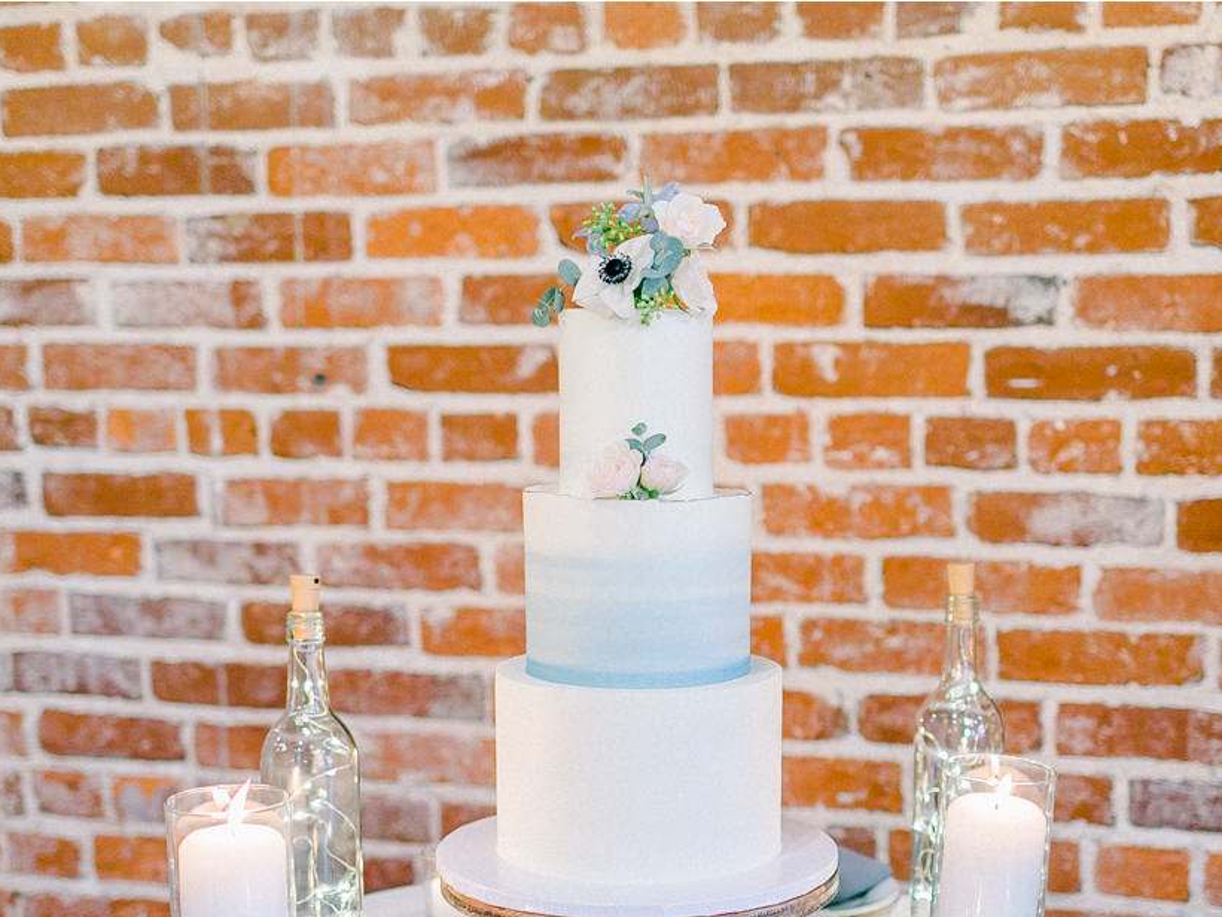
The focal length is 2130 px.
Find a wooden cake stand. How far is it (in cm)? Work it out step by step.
Pixel: (639, 916)
Edges: (444, 895), (826, 902)
Apparent span = √((826 - 444)² + (902 - 895)²) = 382 px
Real span ≈ 27.6 cm
Depth = focal length · real span / apparent span = 2130 · 27.6 / 382 = 153.9 cm
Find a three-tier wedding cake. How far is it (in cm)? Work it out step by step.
Pixel: (640, 591)
Edges: (634, 889), (646, 192)
Apparent span = √((646 - 634)² + (889 - 192)²) = 697 px
Real span ≈ 50.5 cm
Depth = focal length · real span / apparent span = 2130 · 50.5 / 697 = 154.3 cm
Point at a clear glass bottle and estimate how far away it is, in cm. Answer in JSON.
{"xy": [316, 803], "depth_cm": 176.9}
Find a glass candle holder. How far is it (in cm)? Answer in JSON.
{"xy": [228, 911], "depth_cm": 147.8}
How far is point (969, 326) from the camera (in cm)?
188.8
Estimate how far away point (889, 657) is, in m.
1.96
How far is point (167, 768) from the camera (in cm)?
212.1
